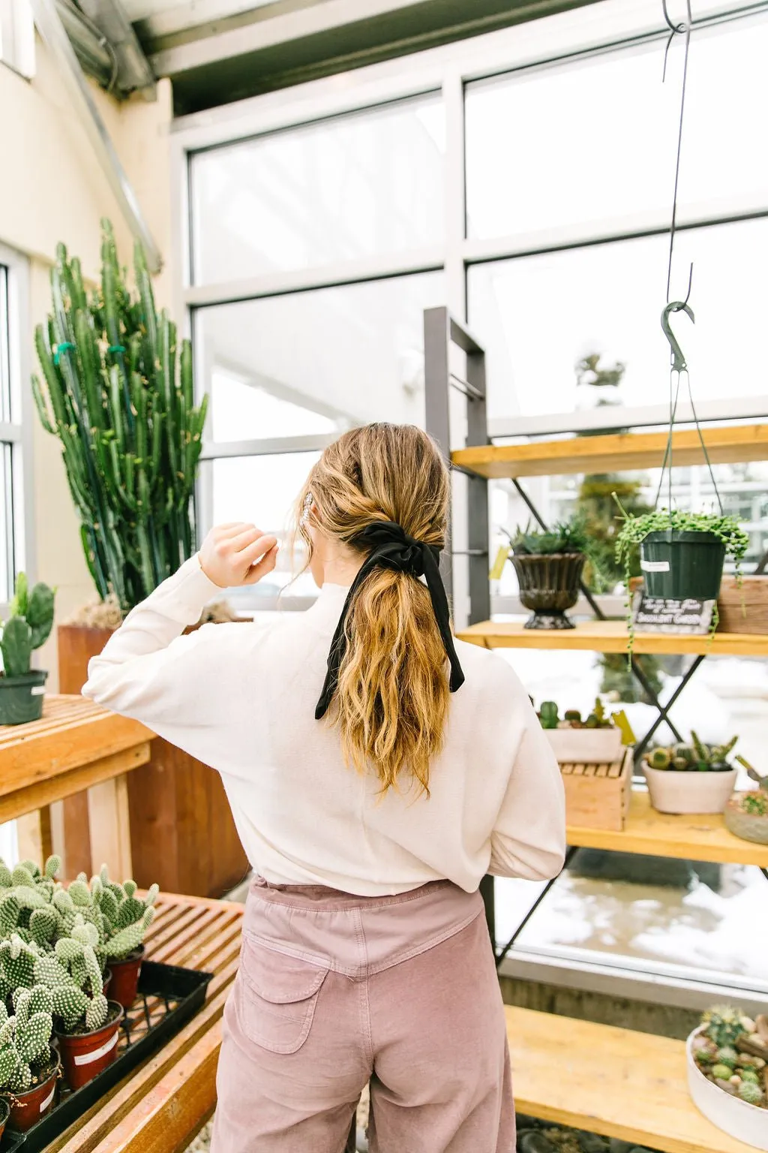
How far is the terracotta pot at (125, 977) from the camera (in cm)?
150.4
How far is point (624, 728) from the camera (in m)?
1.92
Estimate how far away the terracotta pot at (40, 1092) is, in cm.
118.5
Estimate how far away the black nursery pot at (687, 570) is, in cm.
149.7
